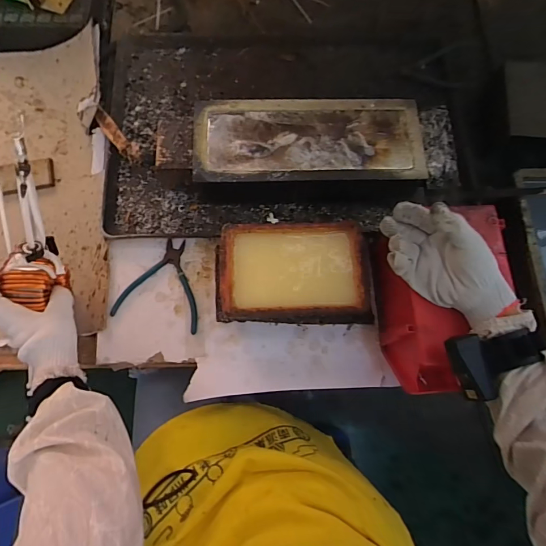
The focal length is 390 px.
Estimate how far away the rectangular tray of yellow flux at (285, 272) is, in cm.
56.6
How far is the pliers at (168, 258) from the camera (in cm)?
58.5
